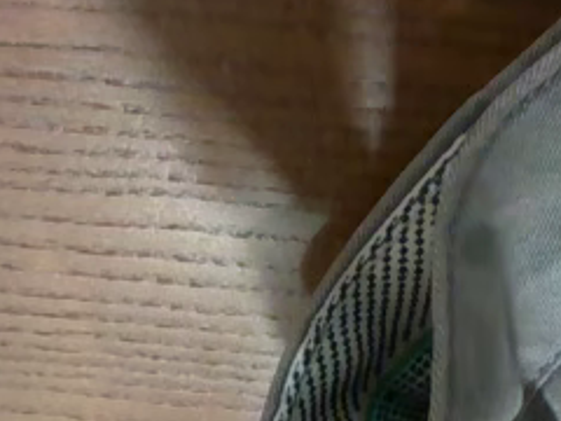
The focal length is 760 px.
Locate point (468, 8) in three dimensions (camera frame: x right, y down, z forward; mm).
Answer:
(22, -23, 87)

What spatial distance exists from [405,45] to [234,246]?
37 millimetres

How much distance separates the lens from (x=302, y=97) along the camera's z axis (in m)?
0.095

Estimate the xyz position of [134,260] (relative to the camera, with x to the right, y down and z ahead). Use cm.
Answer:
(-2.0, 0.7, 11.1)

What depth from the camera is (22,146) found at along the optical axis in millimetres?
103

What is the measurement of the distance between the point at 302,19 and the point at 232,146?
0.019 m

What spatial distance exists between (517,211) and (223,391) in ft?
0.183

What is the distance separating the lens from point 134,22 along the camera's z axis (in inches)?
3.66

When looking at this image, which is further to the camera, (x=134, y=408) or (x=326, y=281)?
(x=134, y=408)

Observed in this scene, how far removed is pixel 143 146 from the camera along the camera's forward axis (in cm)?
10.1

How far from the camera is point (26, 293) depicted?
0.381 feet

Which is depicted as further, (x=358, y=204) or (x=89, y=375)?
(x=89, y=375)

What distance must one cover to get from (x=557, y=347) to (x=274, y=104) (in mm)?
53

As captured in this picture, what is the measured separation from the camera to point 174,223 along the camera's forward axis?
0.107m

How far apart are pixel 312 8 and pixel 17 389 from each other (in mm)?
78

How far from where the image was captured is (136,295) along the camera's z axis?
114 mm

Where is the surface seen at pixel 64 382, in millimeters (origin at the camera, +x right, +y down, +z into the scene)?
(-33, 27, 125)

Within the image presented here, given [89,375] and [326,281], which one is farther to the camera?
[89,375]

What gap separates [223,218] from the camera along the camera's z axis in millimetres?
106

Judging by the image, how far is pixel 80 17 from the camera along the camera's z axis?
0.093 m
